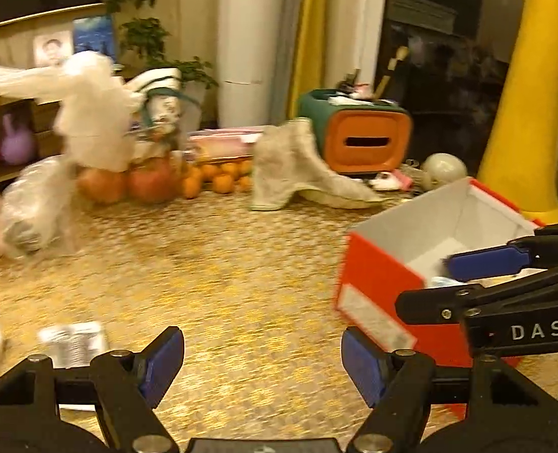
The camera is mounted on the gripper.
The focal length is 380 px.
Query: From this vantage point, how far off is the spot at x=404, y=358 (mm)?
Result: 96mm
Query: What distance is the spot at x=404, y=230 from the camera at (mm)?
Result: 442mm
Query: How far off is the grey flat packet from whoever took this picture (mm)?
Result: 310mm
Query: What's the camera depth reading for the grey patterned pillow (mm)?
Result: not in frame
